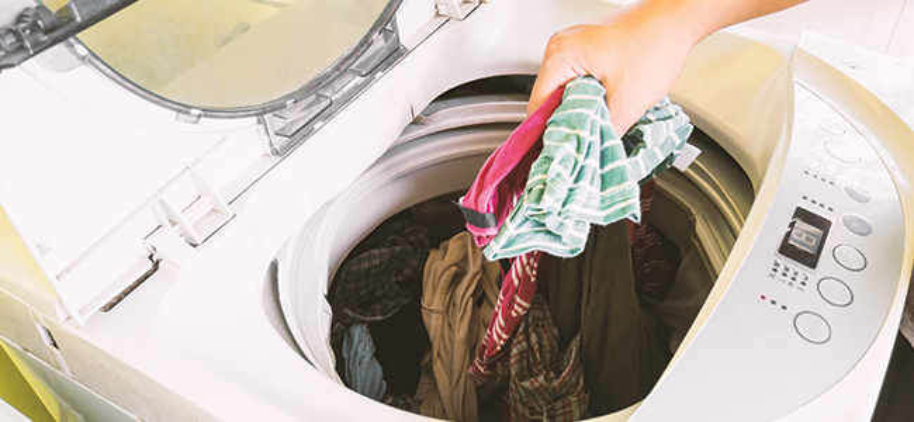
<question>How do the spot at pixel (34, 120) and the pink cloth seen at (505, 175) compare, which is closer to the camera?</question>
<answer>the spot at pixel (34, 120)</answer>
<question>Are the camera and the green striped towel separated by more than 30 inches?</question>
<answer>no</answer>
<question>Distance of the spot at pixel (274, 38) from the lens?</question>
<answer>20 inches</answer>
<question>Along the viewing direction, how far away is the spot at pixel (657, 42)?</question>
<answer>19 inches</answer>
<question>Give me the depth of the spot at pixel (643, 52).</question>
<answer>19 inches</answer>
